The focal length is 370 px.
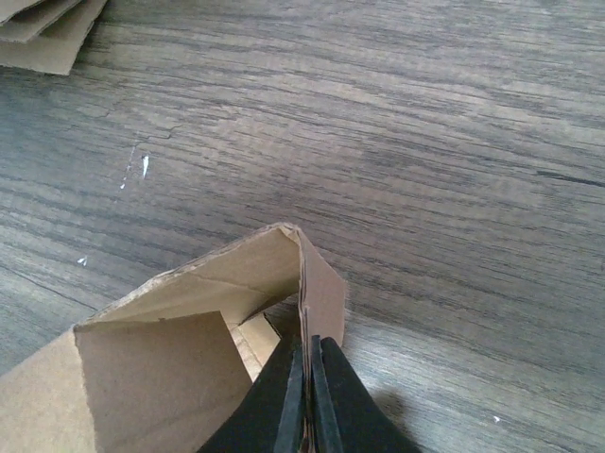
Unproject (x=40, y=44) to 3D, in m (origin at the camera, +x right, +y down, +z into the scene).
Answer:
(-0.145, -0.102, 0.204)

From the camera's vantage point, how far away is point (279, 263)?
0.369ft

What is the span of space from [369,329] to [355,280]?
22 mm

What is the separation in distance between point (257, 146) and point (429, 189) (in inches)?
3.33

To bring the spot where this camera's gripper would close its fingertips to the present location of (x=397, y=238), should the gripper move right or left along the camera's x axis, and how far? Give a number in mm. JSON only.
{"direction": "right", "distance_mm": 41}

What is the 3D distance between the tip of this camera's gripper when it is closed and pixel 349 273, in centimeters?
7.5

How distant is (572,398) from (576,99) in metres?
0.12

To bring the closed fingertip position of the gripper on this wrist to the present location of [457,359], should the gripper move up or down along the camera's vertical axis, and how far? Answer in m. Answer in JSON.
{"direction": "down", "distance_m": 0.021}

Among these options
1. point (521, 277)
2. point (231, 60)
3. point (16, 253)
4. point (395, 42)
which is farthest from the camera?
point (16, 253)

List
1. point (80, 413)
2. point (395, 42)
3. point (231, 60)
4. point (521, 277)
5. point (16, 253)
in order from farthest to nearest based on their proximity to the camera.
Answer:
point (16, 253), point (231, 60), point (395, 42), point (521, 277), point (80, 413)

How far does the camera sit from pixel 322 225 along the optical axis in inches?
6.76

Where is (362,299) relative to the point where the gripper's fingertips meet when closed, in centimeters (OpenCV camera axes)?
(2.6, -0.2, 6.9)

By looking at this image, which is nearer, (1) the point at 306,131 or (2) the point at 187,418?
(2) the point at 187,418

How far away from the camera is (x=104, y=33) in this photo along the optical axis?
21.6 cm

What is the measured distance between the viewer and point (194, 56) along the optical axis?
0.20 metres

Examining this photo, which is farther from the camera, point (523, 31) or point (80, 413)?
point (523, 31)

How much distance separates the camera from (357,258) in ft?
0.55

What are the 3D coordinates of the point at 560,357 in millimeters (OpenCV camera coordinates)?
(102, 51, 143)

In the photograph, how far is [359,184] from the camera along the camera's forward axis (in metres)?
0.17

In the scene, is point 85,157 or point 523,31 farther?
point 85,157

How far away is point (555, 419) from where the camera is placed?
0.14 metres

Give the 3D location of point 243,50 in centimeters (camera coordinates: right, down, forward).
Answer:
(-3.0, -9.2, 19.2)

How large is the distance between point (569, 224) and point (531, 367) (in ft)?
0.20

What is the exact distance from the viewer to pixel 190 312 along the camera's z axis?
11.1cm

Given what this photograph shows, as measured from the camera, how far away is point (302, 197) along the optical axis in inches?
6.91

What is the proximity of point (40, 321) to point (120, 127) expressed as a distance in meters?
0.12

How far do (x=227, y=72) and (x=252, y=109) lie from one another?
27 millimetres
